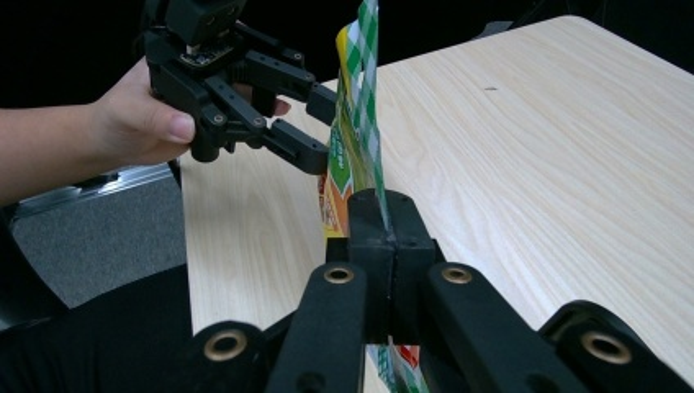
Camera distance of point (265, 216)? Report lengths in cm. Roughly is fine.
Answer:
34 centimeters
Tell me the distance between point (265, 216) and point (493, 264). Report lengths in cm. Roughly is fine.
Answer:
21 centimeters
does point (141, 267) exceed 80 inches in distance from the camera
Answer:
no
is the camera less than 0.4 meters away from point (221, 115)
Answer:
yes
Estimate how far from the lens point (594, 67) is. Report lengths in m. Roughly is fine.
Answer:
0.44 meters
